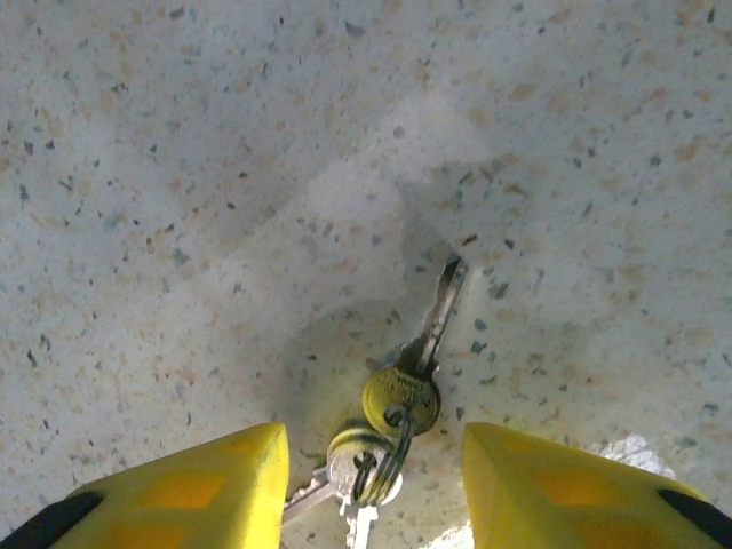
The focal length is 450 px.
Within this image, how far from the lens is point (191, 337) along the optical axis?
0.104 metres

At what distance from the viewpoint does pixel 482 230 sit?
8.8cm

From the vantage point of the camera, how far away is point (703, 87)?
0.077 meters

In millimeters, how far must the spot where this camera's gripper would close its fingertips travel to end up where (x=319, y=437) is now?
15

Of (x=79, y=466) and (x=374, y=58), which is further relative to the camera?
(x=79, y=466)

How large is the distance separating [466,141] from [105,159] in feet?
0.263

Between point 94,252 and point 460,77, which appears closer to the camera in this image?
point 460,77

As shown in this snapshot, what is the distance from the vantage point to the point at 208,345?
0.104m

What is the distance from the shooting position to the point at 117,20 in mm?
96

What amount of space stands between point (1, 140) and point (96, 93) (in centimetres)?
2.9

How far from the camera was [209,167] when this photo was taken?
97mm

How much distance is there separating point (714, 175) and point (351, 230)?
6.7cm

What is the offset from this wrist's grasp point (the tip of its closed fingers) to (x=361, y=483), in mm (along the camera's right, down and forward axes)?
(-3, 9, 3)

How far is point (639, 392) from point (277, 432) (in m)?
0.071

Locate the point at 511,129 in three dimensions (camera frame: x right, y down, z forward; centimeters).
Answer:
(2.7, -2.8, 8.4)

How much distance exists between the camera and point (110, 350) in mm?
109

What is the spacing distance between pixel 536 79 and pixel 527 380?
0.058 meters

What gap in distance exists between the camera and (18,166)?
10.6cm

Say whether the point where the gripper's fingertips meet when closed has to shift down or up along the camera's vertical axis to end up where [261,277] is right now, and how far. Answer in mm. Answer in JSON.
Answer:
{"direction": "up", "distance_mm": 35}

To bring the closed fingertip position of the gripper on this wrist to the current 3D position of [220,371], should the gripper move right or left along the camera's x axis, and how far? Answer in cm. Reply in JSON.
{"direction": "left", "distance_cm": 3.6}

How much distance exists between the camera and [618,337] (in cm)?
8.6

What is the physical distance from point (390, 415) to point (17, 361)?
9.9 cm

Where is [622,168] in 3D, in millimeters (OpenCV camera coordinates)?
(47, -20, 82)

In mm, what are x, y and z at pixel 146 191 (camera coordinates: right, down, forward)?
(-50, -20, 101)
